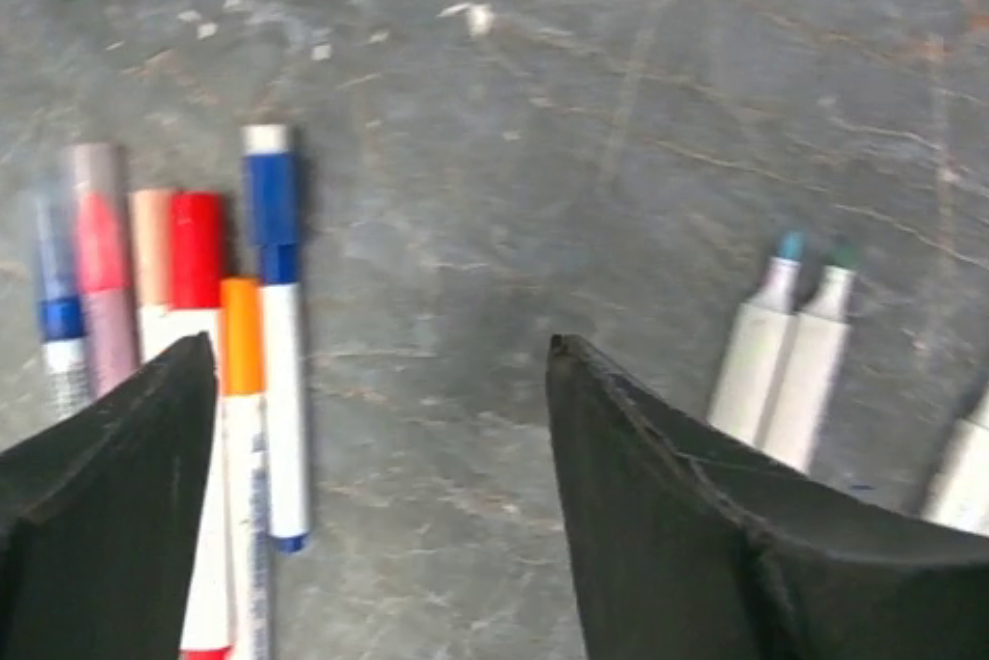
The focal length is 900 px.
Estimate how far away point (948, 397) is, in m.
0.232
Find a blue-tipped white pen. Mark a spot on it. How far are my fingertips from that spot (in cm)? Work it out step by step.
Where the fingertips would meet: at (382, 353), depth: about 15.0 cm
Blue-tipped white pen: at (270, 165), depth: about 22.6 cm
Ahead = object depth - fingertip depth = 22.6 - 15.0 = 7.6 cm
Right of the fingertips: about -2.9 cm
Down from the fingertips: about -3.9 cm
Total distance = sqrt(ahead^2 + right^2 + down^2) = sqrt(7.6^2 + (-2.9)^2 + (-3.9)^2) = 9.0 cm
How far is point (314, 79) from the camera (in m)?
0.237
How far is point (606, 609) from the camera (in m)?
0.109
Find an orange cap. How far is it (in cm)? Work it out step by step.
Pixel: (239, 289)
Opposite edges: (241, 278), (243, 395)
Size in the image = sqrt((243 - 241)^2 + (395 - 278)^2) = 117 px
True size: about 3.0 cm
Distance from the camera = focal length * true size / size in the image = 900 * 3.0 / 117 = 23.1 cm
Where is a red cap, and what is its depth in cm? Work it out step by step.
Pixel: (198, 229)
Opposite edges: (196, 194), (196, 308)
Size in the image = 308 - 194 = 114 px
True size: about 2.9 cm
Distance from the camera = focal length * true size / size in the image = 900 * 2.9 / 114 = 22.9 cm
